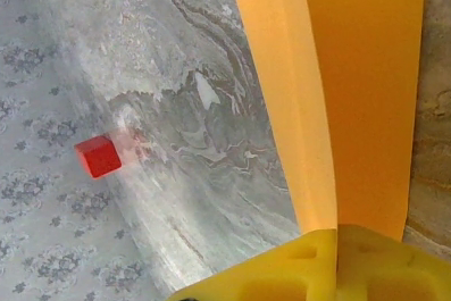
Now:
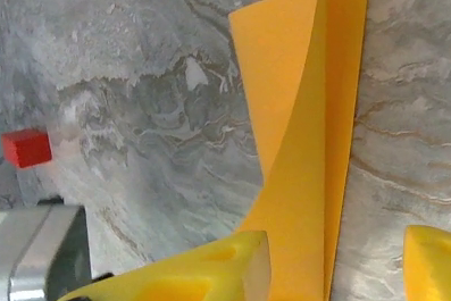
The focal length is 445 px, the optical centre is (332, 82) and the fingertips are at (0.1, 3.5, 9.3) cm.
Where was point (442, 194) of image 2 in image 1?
out of view
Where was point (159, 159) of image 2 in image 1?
[199, 178]
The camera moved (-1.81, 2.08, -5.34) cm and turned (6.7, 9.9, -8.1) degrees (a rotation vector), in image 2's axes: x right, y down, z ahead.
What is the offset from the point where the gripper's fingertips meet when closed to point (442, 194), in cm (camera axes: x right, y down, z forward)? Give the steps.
Match in image 1: out of view, so can't triangulate
Estimated depth ≈ 14.8 cm
Right of the camera = (x - centre x) * depth / focal length = (442 - 332) * 14.8 / 445 = 3.7 cm
Down from the camera = (y - centre y) * depth / focal length = (194 - 82) * 14.8 / 445 = 3.7 cm
Offset = (right, down, depth) - fingertips = (3.7, 3.7, 14.8) - (0.1, 3.5, 9.3) = (3.6, 0.2, 5.5) cm
Between the fingers? no
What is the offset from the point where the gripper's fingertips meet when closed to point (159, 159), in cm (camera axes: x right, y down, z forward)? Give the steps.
Match in image 1: (199, 178)
Lens distortion: small
With the camera's turn undone = (199, 178) rotated by (-6.7, -9.9, 8.1) degrees = (86, 216)
Parallax in x = 86 - 159 = -73 px
Pixels from centre = 86 - 332 = -246 px
Depth = (focal length * move right - pixels from centre * move ahead) / parallax = (445 * (-1.81) - (-246) * (-5.34)) / (-73) = (-805.45 - 1313.64) / (-73) = -2119.09 / (-73) = 29.0 cm
Right of the camera = (x - centre x) * depth / focal length = (159 - 332) * 29.0 / 445 = -11.3 cm
Down from the camera = (y - centre y) * depth / focal length = (159 - 82) * 29.0 / 445 = 5.0 cm
Offset = (right, down, depth) - fingertips = (-11.3, 5.0, 29.0) - (0.1, 3.5, 9.3) = (-11.4, 1.5, 19.7) cm
Between the fingers? no
